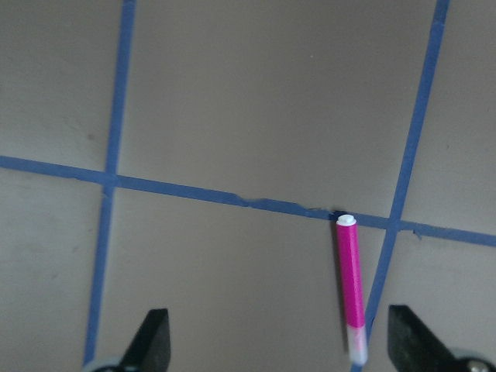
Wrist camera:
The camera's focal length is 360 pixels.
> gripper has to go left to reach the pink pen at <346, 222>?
no
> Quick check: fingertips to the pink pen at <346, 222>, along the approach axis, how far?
13.4 cm
